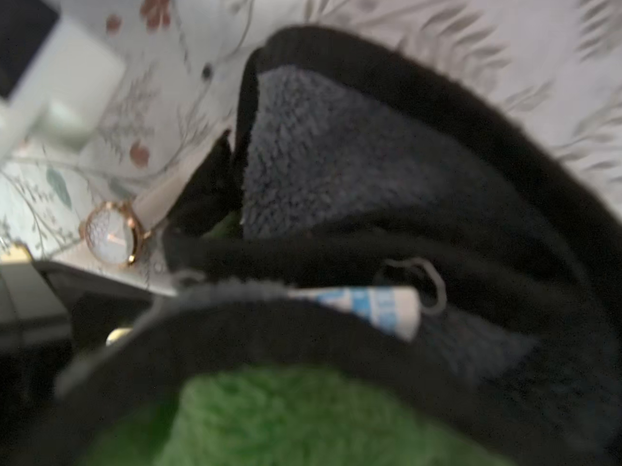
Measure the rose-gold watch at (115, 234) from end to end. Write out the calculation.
Real span ≈ 3.4 cm
Edge pixels: (96, 207), (134, 262)
Span in the image = √((134 − 96)² + (262 − 207)²) = 67 px
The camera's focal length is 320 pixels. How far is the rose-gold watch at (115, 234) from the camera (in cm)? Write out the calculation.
Distance = focal length × real span / span in the image = 320 × 3.4 / 67 = 16.2 cm
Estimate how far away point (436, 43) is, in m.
0.118
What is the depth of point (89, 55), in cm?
9.3
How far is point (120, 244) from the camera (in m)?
0.170
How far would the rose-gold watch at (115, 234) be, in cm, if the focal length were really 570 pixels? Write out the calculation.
Distance = focal length × real span / span in the image = 570 × 3.4 / 67 = 28.9 cm
